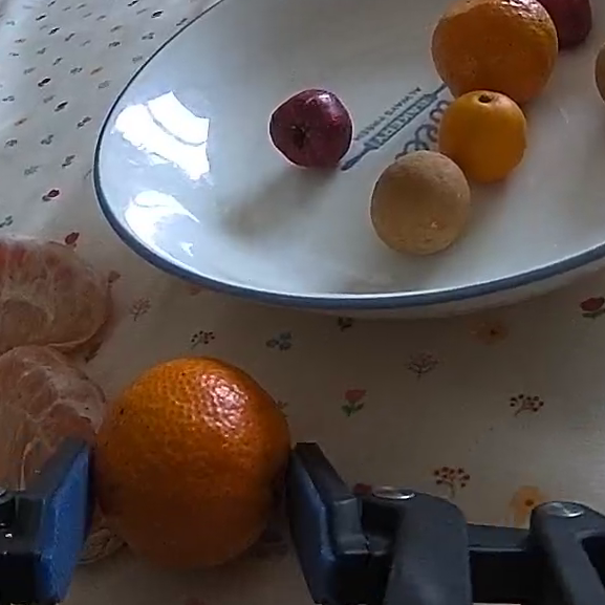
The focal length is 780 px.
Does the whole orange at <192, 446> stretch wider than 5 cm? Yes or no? no
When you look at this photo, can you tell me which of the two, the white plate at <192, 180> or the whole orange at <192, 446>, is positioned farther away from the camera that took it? the white plate
